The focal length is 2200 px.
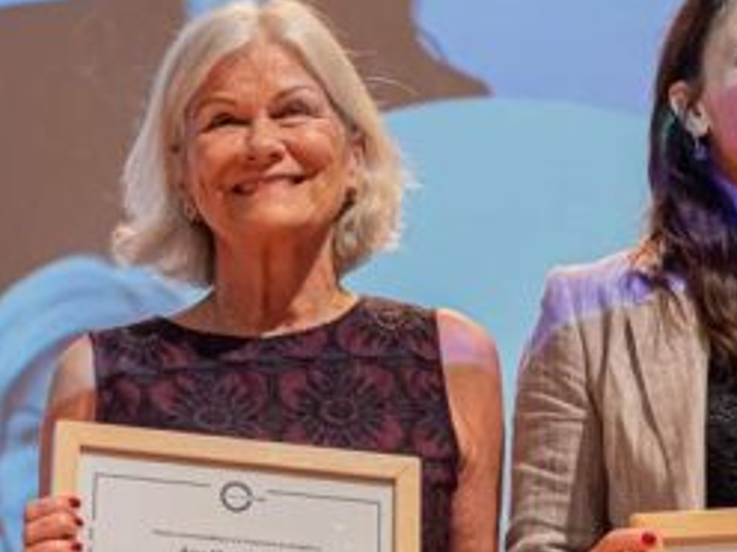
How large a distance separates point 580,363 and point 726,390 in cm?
15

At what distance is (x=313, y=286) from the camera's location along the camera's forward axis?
2375 millimetres

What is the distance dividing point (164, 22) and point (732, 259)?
1.50m

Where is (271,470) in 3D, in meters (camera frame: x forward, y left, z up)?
(2.14, 0.09, -0.19)

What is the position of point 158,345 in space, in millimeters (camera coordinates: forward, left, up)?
(2329, 221, -74)

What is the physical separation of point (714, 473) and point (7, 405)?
4.93 ft

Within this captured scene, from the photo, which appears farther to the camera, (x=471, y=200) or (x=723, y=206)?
(x=471, y=200)

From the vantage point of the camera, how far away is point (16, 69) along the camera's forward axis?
11.1 ft

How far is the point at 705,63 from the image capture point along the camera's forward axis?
2.25 metres

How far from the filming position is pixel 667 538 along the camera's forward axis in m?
1.93

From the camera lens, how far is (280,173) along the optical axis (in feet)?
7.59

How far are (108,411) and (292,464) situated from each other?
25cm

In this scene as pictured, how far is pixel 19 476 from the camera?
3.25 meters

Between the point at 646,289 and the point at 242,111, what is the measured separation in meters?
0.49

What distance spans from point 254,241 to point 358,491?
33cm

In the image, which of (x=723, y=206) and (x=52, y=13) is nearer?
(x=723, y=206)

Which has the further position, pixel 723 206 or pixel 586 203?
pixel 586 203

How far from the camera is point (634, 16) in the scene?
11.7 ft

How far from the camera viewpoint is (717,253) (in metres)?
2.16

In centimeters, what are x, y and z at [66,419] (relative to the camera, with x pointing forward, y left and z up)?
(218, 30, -14)

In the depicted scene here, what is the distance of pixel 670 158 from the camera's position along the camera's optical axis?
2259 mm
